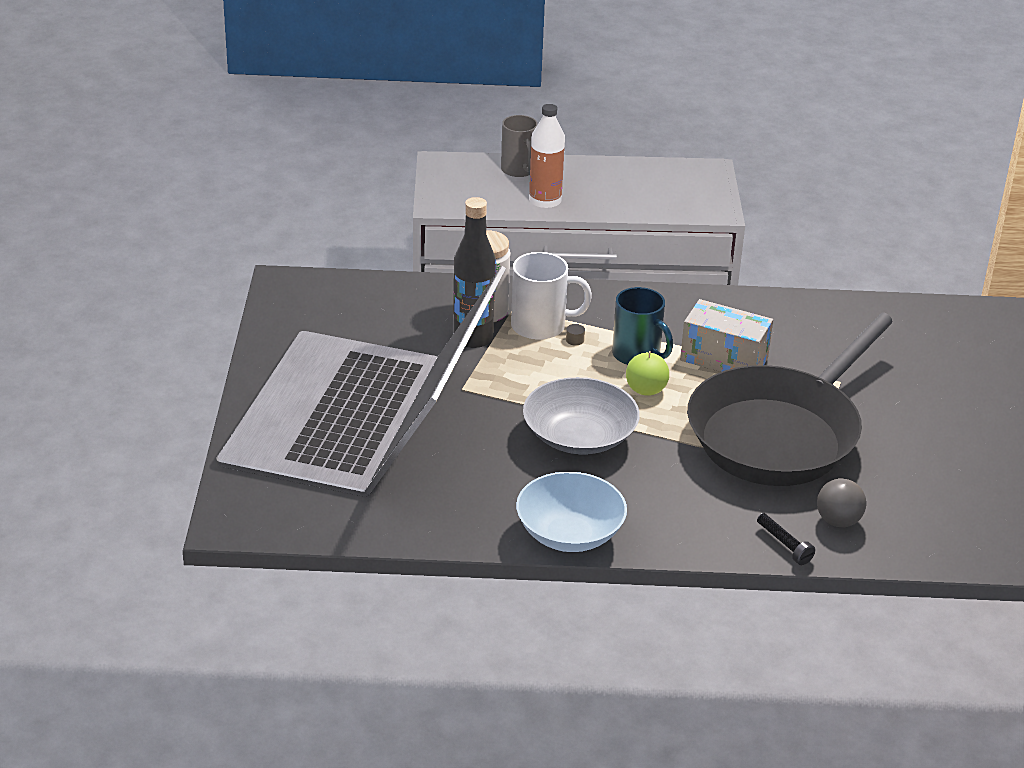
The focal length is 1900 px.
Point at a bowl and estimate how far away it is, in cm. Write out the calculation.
Position in the image: (581, 414)
Opposite edges: (524, 416), (639, 416)
Size in pixels = 639 − 524 = 115 px
True size ≈ 15.9 cm
Depth = focal length × true size / size in pixels = 1900 × 15.9 / 115 = 262.7 cm
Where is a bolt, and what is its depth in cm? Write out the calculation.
Position in the image: (788, 540)
Opposite edges: (764, 513), (810, 560)
Size in pixels = √((810 − 764)² + (560 − 513)²) = 66 px
True size ≈ 9.0 cm
Depth = focal length × true size / size in pixels = 1900 × 9.0 / 66 = 259.1 cm
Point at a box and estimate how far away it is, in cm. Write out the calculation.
Position in the image: (725, 337)
Opposite edges: (683, 328), (768, 351)
Size in pixels = √((768 − 683)² + (351 − 328)²) = 88 px
True size ≈ 12.7 cm
Depth = focal length × true size / size in pixels = 1900 × 12.7 / 88 = 274.2 cm
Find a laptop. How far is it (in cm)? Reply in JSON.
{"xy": [343, 408], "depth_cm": 265.7}
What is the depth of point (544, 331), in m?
2.816
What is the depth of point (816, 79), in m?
5.358
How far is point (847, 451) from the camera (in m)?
2.557
